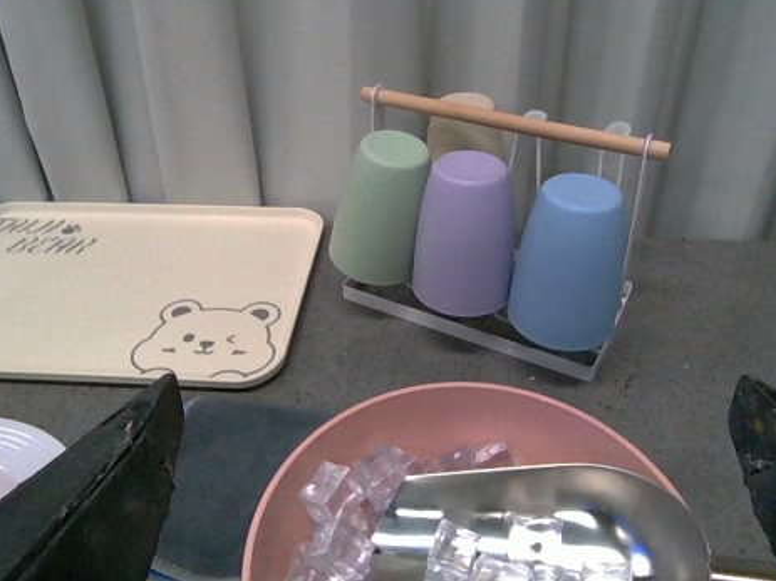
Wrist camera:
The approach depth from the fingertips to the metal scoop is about 4.7 inches.
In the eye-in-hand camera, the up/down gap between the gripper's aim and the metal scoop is 7.2 inches down.
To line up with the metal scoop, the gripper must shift right.
